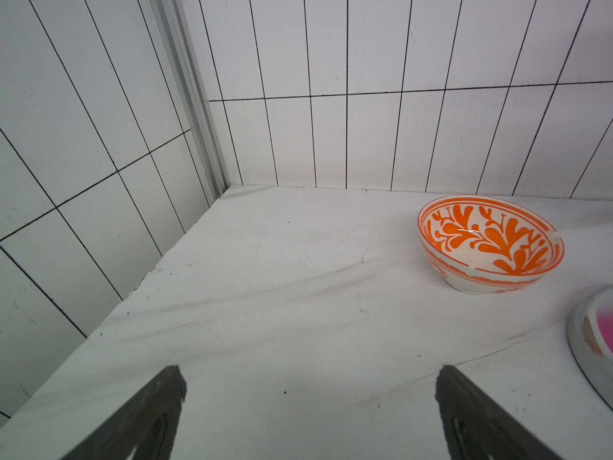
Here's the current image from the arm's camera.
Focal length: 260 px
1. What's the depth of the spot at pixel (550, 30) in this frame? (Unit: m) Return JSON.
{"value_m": 0.310}
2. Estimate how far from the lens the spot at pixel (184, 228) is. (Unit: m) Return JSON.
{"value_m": 0.430}
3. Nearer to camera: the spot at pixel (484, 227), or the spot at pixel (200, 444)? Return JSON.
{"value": "spot at pixel (200, 444)"}
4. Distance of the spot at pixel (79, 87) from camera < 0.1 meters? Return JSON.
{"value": false}
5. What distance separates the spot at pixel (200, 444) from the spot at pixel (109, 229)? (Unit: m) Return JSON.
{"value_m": 0.260}
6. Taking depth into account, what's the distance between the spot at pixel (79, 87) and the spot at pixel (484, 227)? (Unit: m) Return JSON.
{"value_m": 0.460}
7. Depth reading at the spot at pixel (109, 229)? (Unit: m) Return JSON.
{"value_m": 0.312}
